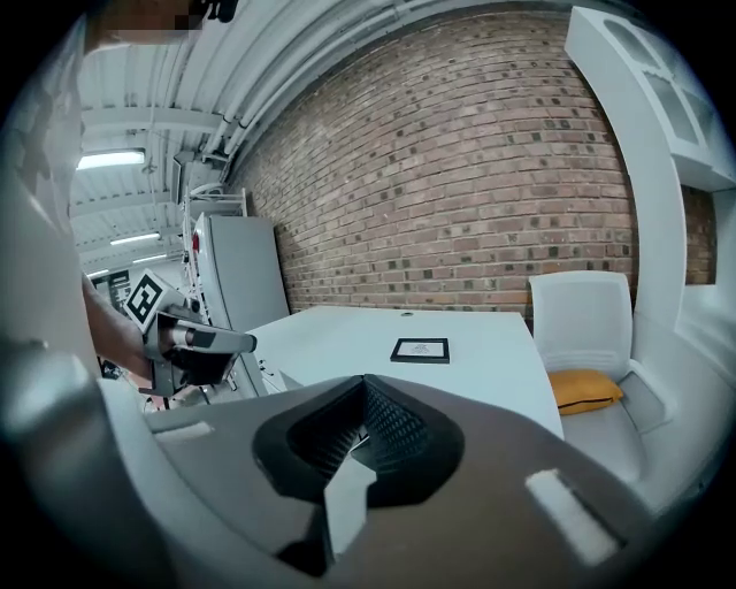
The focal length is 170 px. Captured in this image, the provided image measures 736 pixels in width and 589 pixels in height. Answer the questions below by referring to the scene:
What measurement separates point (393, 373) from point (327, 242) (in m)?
0.91

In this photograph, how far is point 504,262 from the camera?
0.59m

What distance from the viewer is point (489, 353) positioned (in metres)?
0.38

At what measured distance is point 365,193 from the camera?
2.795ft

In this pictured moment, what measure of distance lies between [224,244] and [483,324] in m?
1.50

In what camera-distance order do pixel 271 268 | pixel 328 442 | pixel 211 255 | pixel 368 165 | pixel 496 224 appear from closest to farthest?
pixel 328 442 < pixel 496 224 < pixel 368 165 < pixel 211 255 < pixel 271 268

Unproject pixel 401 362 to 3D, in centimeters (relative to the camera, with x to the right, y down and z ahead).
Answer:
(9.2, 18.5, 43.0)

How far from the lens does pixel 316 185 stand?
3.329 ft

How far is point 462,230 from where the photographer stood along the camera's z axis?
64.9 centimetres

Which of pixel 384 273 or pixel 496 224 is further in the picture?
pixel 384 273

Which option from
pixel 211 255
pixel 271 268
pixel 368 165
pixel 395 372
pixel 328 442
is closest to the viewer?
pixel 328 442

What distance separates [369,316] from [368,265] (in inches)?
11.41

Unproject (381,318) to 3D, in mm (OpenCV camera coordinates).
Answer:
(67, 120, 795)

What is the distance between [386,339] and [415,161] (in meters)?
0.79

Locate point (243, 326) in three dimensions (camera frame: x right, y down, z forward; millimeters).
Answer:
(-870, 239, 1063)

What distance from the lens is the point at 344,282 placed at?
107.0 centimetres

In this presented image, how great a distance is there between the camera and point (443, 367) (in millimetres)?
376

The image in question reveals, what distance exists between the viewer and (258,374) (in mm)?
953

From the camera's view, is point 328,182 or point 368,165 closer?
point 368,165

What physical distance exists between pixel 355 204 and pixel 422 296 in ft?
2.00

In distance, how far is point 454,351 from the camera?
0.43m

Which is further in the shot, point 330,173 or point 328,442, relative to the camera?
point 330,173

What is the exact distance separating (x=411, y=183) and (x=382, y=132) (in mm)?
343
